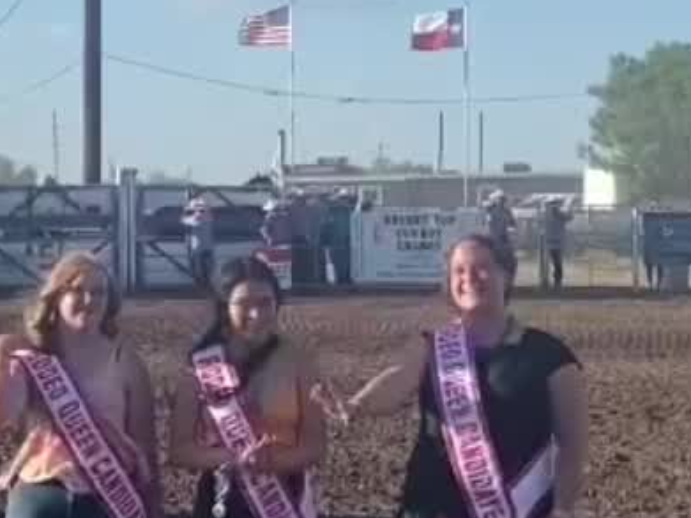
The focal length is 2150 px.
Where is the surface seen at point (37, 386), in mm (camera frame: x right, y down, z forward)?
(-951, 396, 6621)

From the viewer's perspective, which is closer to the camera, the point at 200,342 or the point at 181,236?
the point at 200,342

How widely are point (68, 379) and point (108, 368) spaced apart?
16 cm

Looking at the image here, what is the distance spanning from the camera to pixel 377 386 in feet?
21.8

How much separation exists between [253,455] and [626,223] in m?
40.9

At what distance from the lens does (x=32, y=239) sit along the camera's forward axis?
30.0 meters

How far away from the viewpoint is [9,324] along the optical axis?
22.6 metres

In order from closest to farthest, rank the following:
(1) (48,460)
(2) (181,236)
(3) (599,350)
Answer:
1. (1) (48,460)
2. (3) (599,350)
3. (2) (181,236)

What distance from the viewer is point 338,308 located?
27.8 metres

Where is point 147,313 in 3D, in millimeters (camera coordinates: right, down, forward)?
(-2323, 647, 25242)

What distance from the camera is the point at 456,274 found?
6.59 metres

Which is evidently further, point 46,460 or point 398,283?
point 398,283

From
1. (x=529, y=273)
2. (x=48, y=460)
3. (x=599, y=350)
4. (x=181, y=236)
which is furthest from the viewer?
(x=529, y=273)

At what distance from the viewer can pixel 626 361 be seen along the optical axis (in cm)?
2174

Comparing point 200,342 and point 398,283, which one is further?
point 398,283

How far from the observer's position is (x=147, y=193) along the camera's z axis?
30.8m

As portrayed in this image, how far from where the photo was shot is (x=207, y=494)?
6.80m

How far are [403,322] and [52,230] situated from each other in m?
6.76

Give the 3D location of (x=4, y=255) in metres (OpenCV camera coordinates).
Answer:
(-4.74, -0.04, 29.70)

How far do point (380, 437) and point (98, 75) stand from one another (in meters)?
17.2

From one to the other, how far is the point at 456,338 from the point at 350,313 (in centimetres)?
2023

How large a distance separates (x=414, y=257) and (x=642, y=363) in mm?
11797

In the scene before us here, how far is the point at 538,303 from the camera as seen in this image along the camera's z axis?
3052 cm
